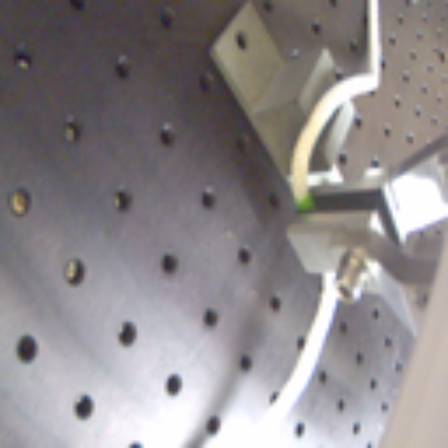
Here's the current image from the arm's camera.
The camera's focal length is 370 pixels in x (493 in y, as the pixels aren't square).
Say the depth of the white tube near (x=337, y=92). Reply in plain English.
About 13.3 cm.
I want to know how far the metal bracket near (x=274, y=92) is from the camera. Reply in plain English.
Somewhere near 14.6 cm.
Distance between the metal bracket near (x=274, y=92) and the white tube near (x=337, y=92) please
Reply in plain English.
I'd say 2.6 cm.
